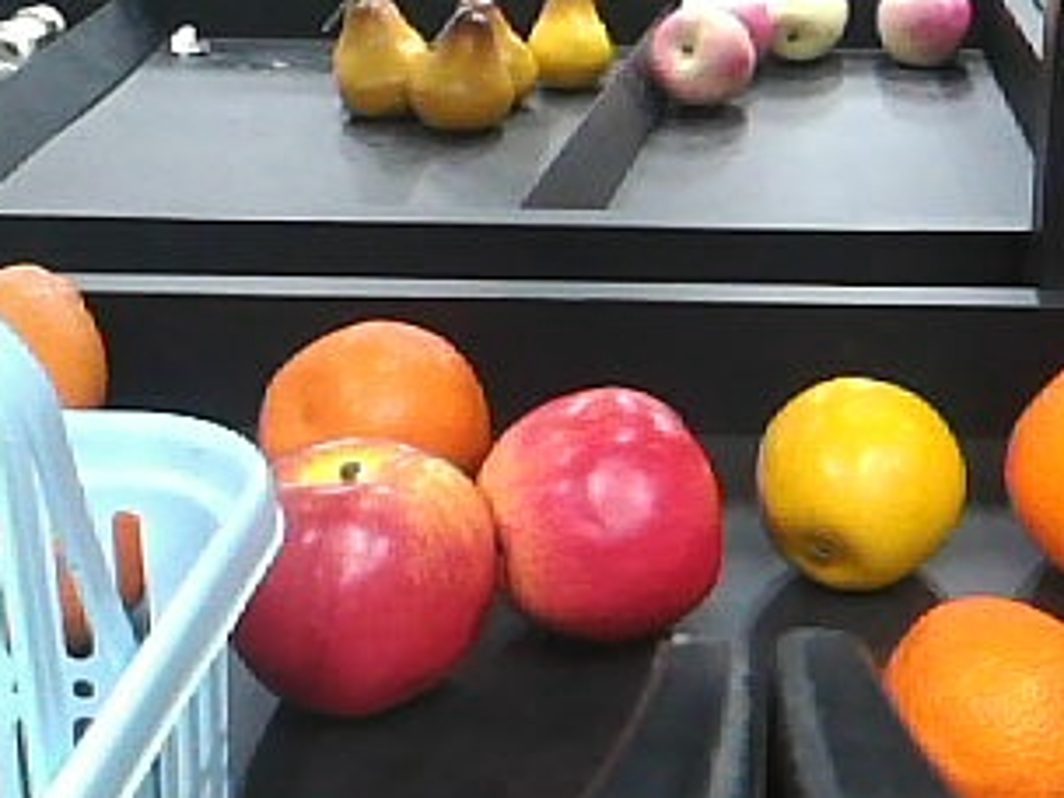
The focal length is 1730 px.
Q1. Imagine a barrier running down the left edge of the frame. Which would be nearer to it sideways, the lemon at (866, 477) or the apple at (600, 484)?
A1. the apple

Q2. In a left-right flipped copy of this picture, which side would the lemon at (866, 477) be on relative to the apple at (600, 484), left or right?
A2. left

